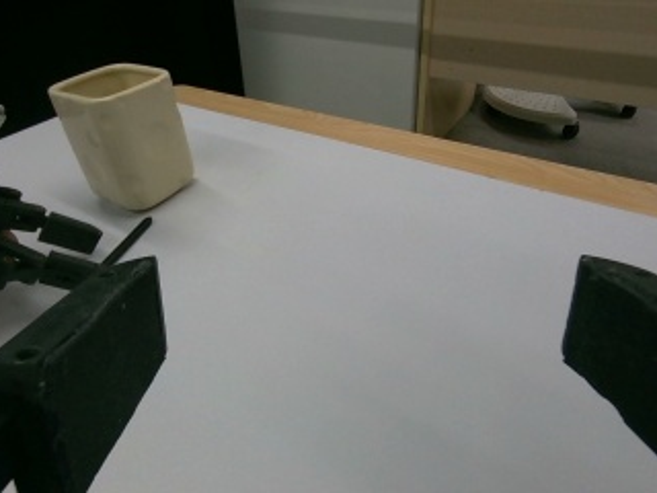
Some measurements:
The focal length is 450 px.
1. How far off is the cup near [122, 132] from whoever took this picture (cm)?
About 35.4 centimetres.
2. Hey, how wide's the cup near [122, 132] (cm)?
About 9.1 centimetres.
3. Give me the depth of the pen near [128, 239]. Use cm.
About 37.1 centimetres.
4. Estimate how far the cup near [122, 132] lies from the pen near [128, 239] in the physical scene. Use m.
About 0.087 metres.
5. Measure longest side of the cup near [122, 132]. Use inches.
About 5.3 inches.
